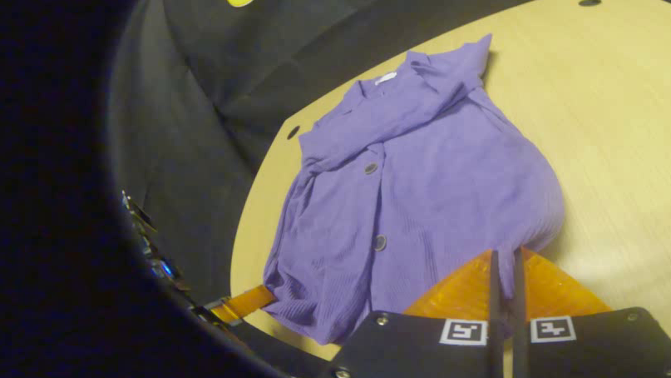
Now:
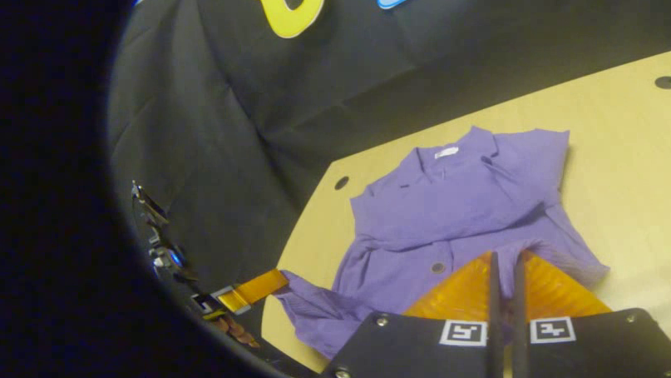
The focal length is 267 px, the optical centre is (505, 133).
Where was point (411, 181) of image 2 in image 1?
[352, 106]
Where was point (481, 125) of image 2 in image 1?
[416, 50]
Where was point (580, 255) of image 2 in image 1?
[502, 126]
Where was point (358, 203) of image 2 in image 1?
[305, 137]
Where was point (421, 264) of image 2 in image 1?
[356, 171]
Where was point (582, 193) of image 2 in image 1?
[504, 84]
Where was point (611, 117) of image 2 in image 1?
[534, 31]
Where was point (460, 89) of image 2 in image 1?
[397, 28]
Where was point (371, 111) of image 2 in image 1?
[318, 62]
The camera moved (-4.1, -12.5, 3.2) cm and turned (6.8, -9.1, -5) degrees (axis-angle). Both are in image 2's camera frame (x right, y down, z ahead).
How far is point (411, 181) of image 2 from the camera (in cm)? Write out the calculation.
In image 1: (352, 106)
Lens distortion: too large to triangulate
Estimated depth ≈ 48.9 cm
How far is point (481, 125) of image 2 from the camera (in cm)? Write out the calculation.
In image 1: (416, 50)
Lens distortion: too large to triangulate
Estimated depth ≈ 59.7 cm
